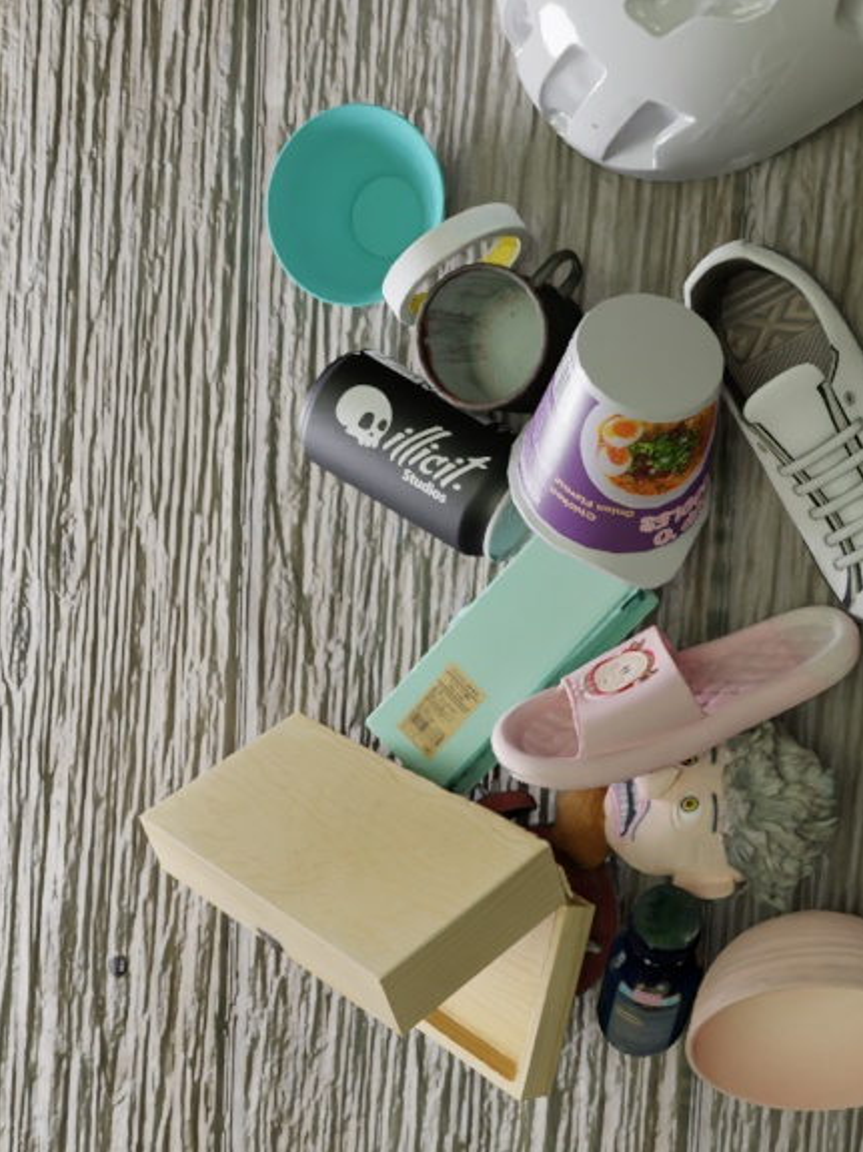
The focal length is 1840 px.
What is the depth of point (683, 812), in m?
1.029
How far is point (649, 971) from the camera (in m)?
1.043
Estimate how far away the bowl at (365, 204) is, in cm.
114.1
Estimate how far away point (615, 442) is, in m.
0.970
